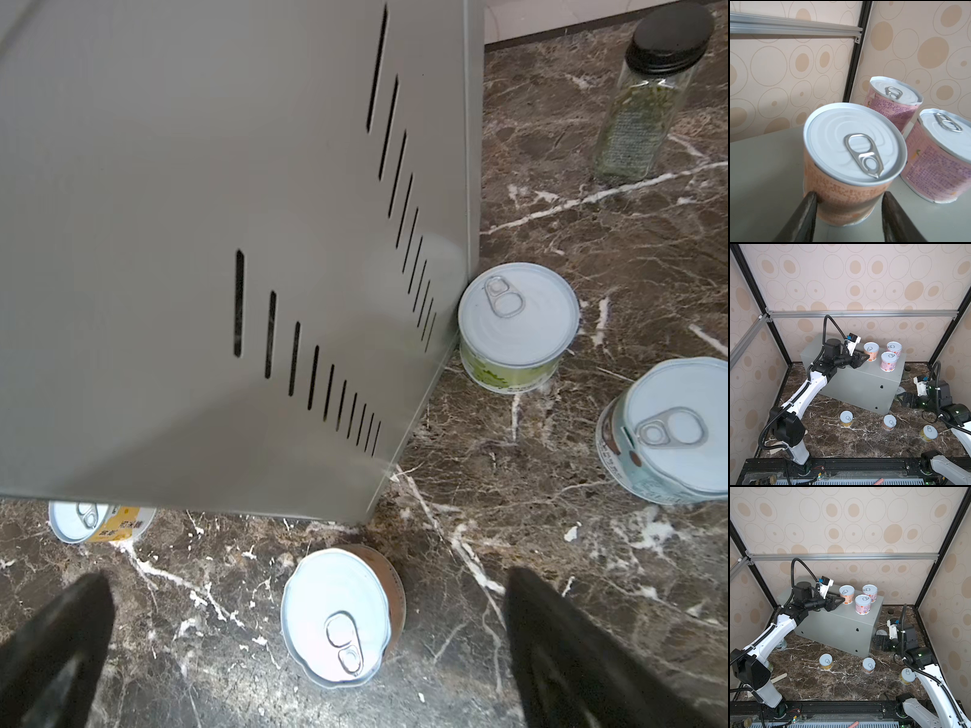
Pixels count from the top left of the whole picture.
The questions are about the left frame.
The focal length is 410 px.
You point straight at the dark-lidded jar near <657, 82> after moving 24 cm to the right and 12 cm up.
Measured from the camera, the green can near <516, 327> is 28 cm away.
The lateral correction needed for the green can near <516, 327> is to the right.
